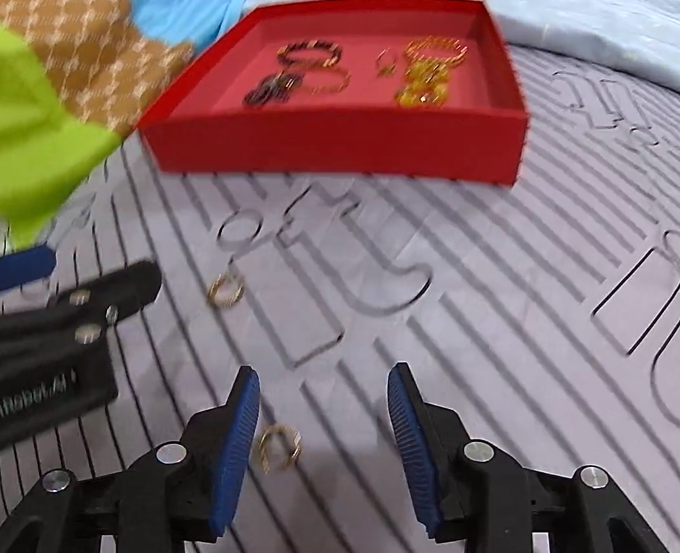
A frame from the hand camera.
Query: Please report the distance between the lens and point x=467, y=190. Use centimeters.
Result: Approx. 21.6 centimeters
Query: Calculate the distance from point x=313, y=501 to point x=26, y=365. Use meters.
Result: Approx. 0.113 meters
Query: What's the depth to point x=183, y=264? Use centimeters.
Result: Approx. 21.3 centimeters
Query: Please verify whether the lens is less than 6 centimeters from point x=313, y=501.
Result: No
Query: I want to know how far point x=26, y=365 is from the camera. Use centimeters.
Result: Approx. 7.0 centimeters
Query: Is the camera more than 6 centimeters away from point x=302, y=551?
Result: Yes
